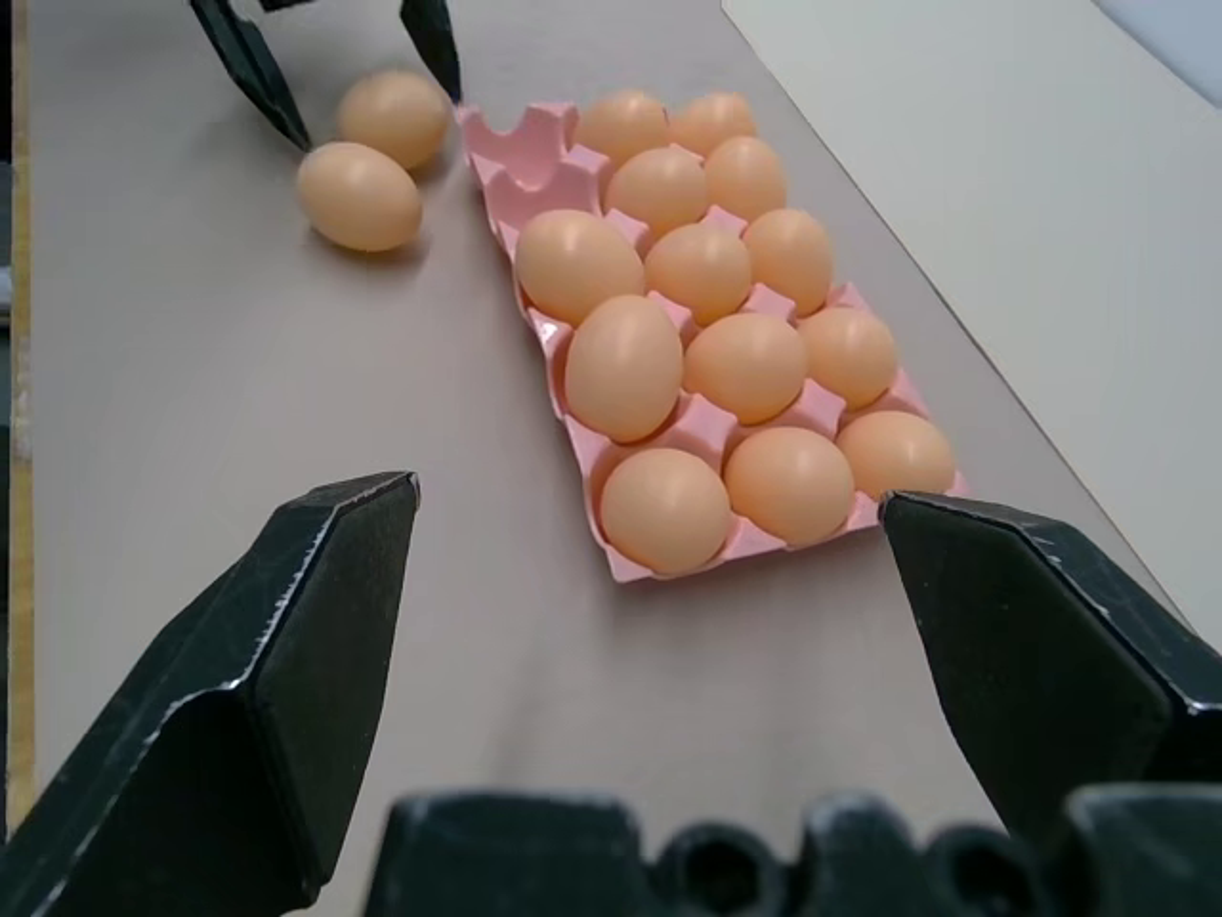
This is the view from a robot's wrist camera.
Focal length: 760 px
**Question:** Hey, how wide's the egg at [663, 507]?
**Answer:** Best guess: 0.040 meters.

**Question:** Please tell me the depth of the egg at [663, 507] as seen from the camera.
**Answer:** Somewhere near 0.223 meters.

